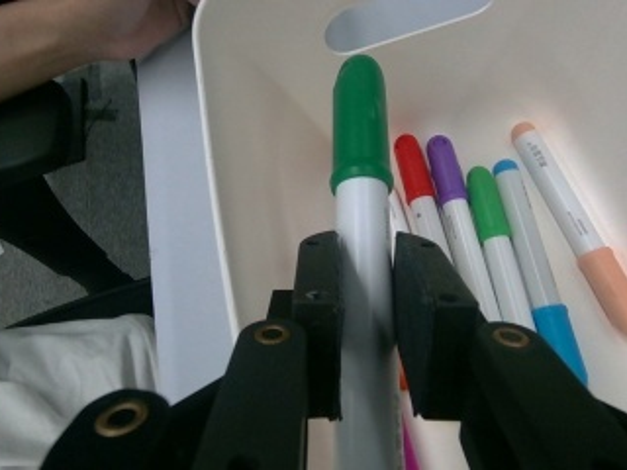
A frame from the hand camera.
What distance separates the surface at [118, 181] from the surface at [208, 304] in inches? Leave out the unit.
=> 40.0
I need to know: is the surface at [212, 282] over 6.5 inches from the camera?
=> yes
Tell me how far it is between the surface at [14, 337] and the surface at [212, 282]. I need it in inches. Leave out the unit.
=> 9.7
Please tell me the depth of the surface at [165, 91] as seen from the camera. I need it in inches. Leave out the unit.
=> 13.3
From the camera's point of view, which is nearer: the surface at [14, 337] or the surface at [208, 304]?
=> surface at [208, 304]
How far from the camera would you say the surface at [520, 269] is in inches? Leave out the unit.
=> 8.8
